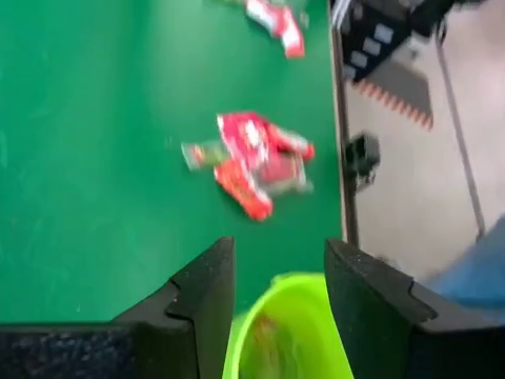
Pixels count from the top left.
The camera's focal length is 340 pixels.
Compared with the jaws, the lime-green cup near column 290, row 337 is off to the right.
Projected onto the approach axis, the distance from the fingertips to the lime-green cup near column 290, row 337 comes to 7.4 in.
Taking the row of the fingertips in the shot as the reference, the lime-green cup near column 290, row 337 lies below it.
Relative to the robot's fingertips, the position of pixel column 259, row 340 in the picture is lower.
